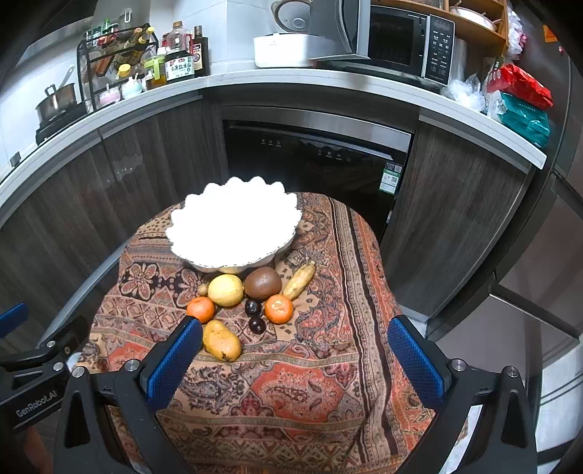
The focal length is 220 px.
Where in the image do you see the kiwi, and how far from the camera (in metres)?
[262, 283], 0.362 metres

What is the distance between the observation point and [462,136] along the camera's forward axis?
347 millimetres

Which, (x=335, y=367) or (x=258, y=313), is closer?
(x=335, y=367)

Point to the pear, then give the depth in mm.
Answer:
(221, 340), 295 mm

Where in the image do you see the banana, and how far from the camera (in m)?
(300, 280), 0.388 m

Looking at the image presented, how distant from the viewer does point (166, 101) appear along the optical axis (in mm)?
466

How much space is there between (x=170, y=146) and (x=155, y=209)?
20.4 centimetres

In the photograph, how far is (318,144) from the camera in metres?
0.562

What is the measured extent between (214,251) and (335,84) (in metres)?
0.462

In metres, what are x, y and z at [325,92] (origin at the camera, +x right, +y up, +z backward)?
(0.075, 0.386, -0.444)

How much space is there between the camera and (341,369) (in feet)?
0.953

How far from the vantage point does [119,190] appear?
0.465 metres

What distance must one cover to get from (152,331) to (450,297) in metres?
0.875

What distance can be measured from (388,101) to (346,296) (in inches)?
17.06

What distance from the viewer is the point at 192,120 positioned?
1.933 ft

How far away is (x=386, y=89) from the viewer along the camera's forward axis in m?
0.357

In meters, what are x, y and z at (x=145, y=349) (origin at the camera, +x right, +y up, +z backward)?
(-0.254, -0.169, -0.294)

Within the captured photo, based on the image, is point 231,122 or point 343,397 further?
point 231,122

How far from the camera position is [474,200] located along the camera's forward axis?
42.4 centimetres

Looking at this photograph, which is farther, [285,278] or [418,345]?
[285,278]

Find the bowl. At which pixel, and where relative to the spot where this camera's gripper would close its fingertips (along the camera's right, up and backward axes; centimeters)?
(233, 226), offset (-14.1, 9.2, -37.7)
